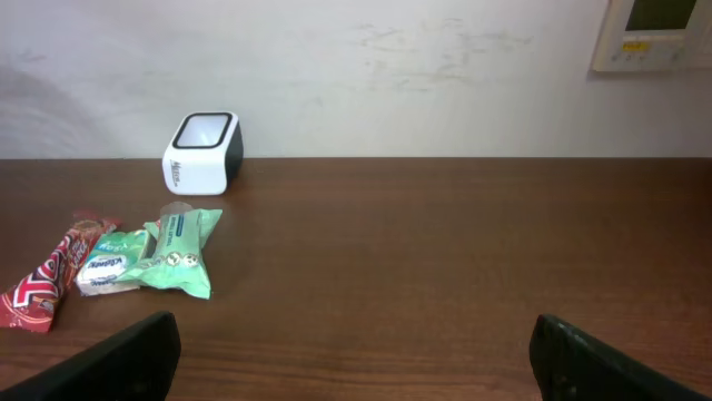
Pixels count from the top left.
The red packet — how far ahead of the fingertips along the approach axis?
17.3 cm
